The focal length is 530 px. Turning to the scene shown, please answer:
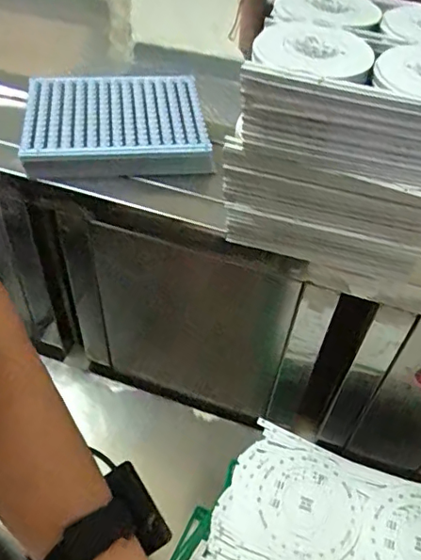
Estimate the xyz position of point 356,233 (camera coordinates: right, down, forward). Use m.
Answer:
(0.095, -0.030, 0.343)

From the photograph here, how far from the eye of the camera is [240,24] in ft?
7.038

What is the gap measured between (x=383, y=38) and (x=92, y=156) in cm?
23.2

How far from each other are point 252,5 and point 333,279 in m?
1.923

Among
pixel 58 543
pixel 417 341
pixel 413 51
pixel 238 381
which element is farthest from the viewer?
pixel 238 381

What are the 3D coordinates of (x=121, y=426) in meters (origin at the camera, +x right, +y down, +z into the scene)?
(-0.105, 0.174, 0.627)

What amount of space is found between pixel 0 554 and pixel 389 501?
1.226 ft

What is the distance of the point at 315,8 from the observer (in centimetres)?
32.4

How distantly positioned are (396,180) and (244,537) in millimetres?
313

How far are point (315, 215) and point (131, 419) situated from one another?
0.390 m

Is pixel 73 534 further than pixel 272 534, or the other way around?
pixel 272 534

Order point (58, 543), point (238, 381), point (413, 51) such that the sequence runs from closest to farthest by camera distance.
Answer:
point (413, 51) → point (58, 543) → point (238, 381)

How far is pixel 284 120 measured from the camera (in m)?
0.290

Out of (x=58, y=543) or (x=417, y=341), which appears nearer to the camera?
(x=58, y=543)

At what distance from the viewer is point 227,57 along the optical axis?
92.98 inches

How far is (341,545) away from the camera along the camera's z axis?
43.6 cm

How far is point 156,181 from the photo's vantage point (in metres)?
0.442

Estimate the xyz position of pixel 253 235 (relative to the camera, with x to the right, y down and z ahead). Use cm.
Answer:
(3.1, -3.2, 38.1)

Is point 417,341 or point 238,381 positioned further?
point 238,381

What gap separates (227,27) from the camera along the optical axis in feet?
7.410

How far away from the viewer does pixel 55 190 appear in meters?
0.437

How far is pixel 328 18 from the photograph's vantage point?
322 mm

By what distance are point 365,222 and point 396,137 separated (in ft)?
0.207
